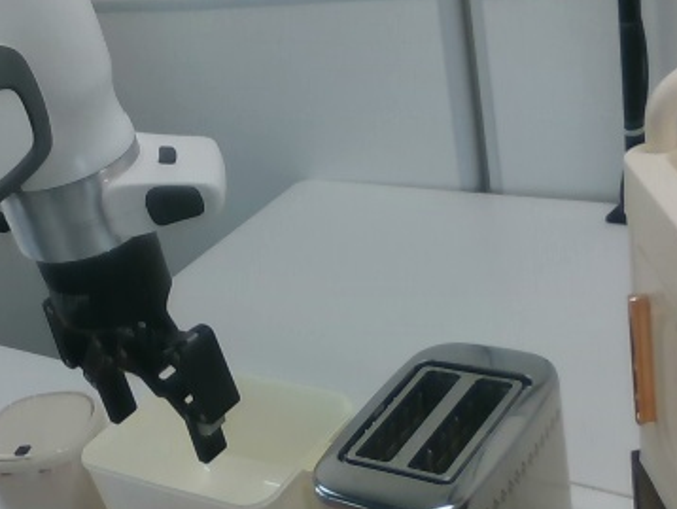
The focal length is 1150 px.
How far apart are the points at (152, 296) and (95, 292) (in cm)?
3.6
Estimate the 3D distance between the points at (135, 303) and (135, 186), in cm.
7.8
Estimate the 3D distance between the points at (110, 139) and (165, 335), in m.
0.13
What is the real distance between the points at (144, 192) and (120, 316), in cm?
8.3
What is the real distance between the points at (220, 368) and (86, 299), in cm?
9.2
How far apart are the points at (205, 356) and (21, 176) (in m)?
0.16
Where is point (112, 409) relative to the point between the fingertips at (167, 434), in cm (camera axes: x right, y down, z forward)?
-4.0, -1.7, 1.6
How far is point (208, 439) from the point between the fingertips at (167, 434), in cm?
6.0
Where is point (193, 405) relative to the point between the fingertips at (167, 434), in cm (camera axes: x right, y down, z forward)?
2.2, -2.0, -6.6
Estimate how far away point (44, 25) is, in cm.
58.1
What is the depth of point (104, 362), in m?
0.77
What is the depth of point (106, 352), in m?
0.75
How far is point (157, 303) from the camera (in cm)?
69.9
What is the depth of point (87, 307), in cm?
68.3
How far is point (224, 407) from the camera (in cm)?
71.5
